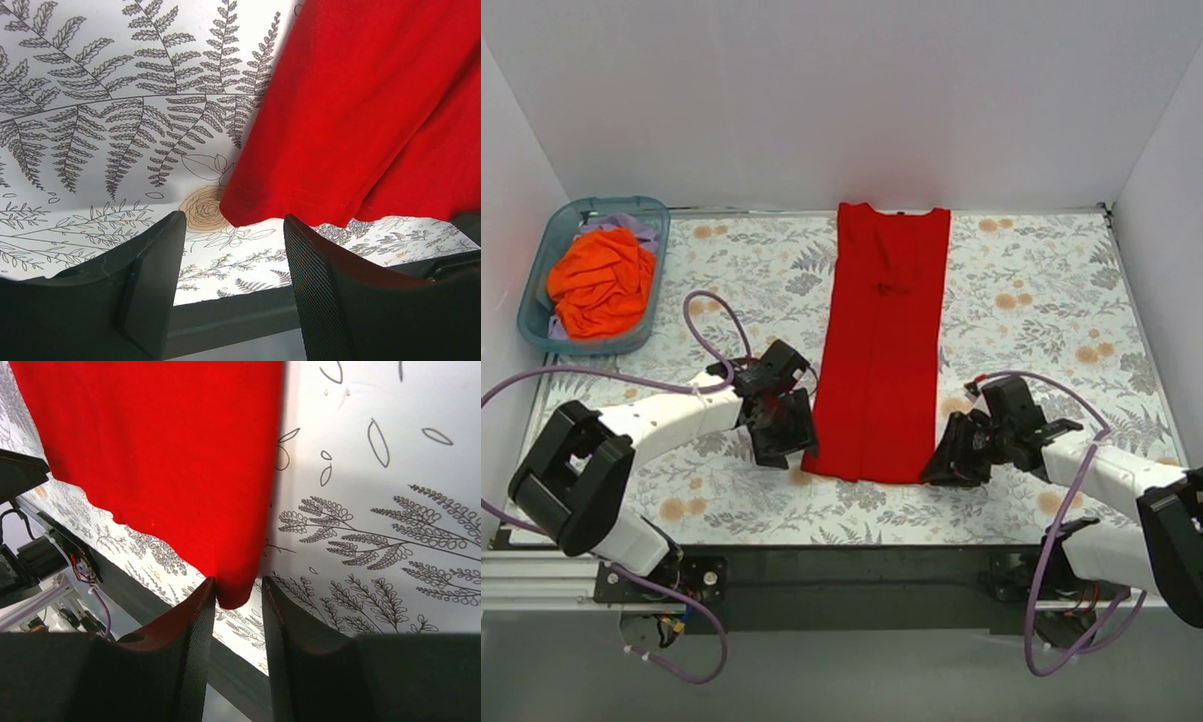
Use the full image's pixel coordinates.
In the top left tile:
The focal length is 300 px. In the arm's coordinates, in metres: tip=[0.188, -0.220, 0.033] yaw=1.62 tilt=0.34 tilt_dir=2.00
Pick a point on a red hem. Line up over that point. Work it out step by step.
Red hem: pixel (300, 203)
Where the gripper would land: (227, 208)
Error right in the image ≈ 0.046 m
Error up in the image ≈ -0.012 m
Image right, in the arm's axes = (cos(yaw), sin(yaw)) = (cos(1.62), sin(1.62)) = (-0.049, 0.999)
Image up, in the arm's axes = (-sin(yaw), cos(yaw)) = (-0.999, -0.049)
Move = error right × image right + error up × image up = 0.046 × (-0.049, 0.999) + (-0.012) × (-0.999, -0.049) = (0.010, 0.047) m
Goal = tip + move = (0.188, -0.220) + (0.010, 0.047) = (0.198, -0.173) m
Distance to move = √(0.010² + 0.047²) = 0.048 m
Lined up before the move (within 0.02 m)? 0.048 ≥ 0.02, so no
